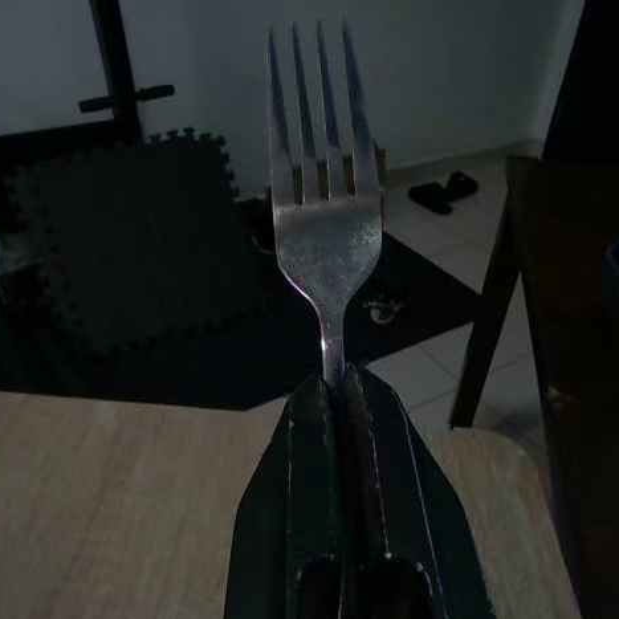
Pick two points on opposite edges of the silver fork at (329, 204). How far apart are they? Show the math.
Real size ≈ 2.4 cm
Endpoints: (274, 209), (379, 200)
Size in the image = √((379 − 274)² + (209 − 200)²) = 105 px
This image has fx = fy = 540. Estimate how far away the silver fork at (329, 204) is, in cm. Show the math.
Distance from the camera = focal length × real size / size in the image = 540 × 2.4 / 105 = 12.3 cm
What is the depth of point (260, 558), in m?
0.068
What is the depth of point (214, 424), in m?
0.324
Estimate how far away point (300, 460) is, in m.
0.078
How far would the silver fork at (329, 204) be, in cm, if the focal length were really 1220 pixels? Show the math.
Distance from the camera = focal length × real size / size in the image = 1220 × 2.4 / 105 = 27.9 cm
